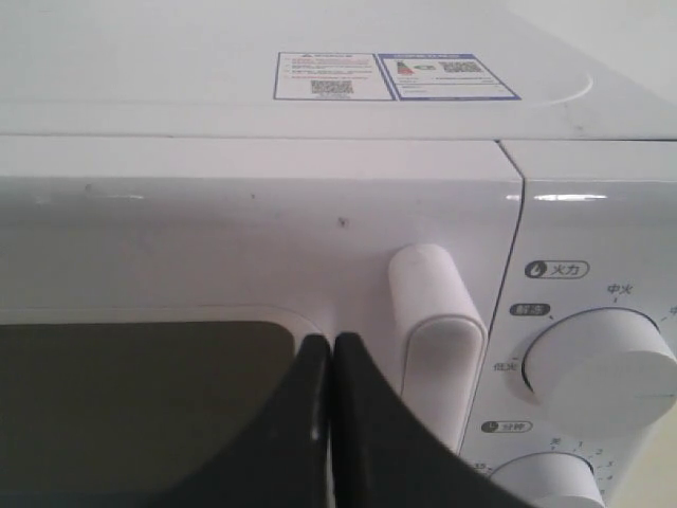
the spot at x=454, y=352 distance from viewpoint: 12.9 centimetres.
depth to the white bar handle near x=433, y=316: 12.7 centimetres.
farther one between the spot at x=505, y=487 and the spot at x=487, y=156: The spot at x=505, y=487.
nearer to lens (the spot at x=476, y=419 / the spot at x=211, y=246): The spot at x=211, y=246.
the spot at x=599, y=213 camera range: 14.9 centimetres.
